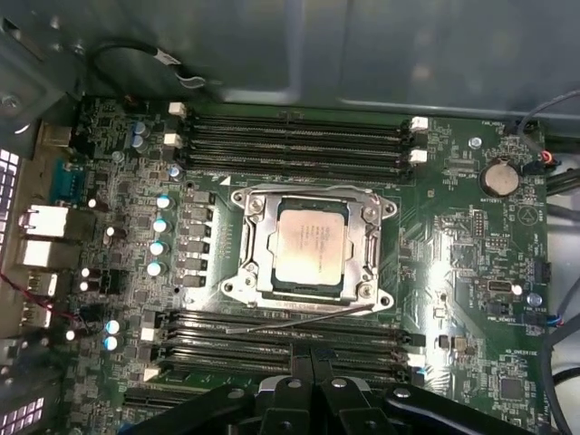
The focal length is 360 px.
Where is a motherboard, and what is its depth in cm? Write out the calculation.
Pixel: (240, 217)
Edge pixels: (80, 266), (548, 263)
Apparent size = √((548 − 80)² + (266 − 263)²) = 468 px
True size ≈ 28.7 cm
Distance = focal length × true size / apparent size = 360 × 28.7 / 468 = 22.1 cm
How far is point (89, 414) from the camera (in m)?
0.213
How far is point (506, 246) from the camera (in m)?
0.218
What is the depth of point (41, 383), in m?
0.202
